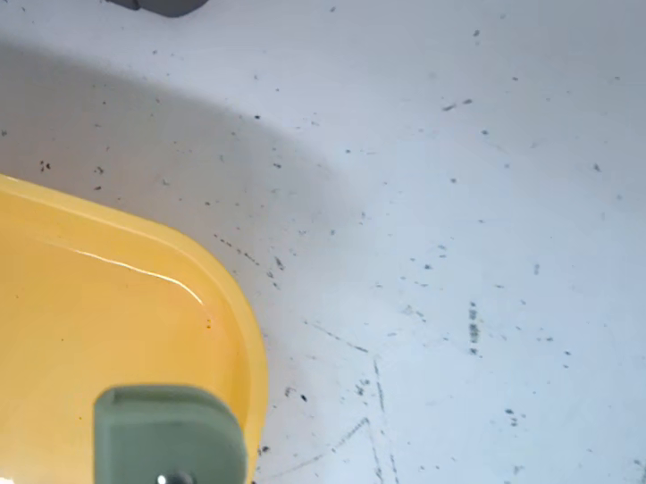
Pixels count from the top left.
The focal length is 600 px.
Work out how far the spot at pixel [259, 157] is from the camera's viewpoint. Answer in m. Looks like 0.260 m.
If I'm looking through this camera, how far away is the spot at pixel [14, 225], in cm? Around 24.3 cm.
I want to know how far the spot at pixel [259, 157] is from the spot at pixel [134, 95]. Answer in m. roughly 0.061 m
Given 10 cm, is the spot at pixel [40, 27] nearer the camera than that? No.
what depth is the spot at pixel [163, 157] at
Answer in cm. The spot at pixel [163, 157] sits about 25.5 cm away.
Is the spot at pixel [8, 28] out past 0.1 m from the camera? Yes.
